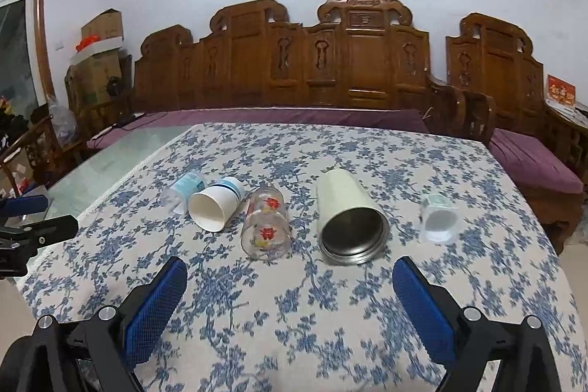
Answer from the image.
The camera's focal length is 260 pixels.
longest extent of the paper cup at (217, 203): 3.9 inches
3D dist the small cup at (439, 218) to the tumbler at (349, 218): 5.2 inches
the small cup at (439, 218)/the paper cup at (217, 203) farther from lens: The paper cup
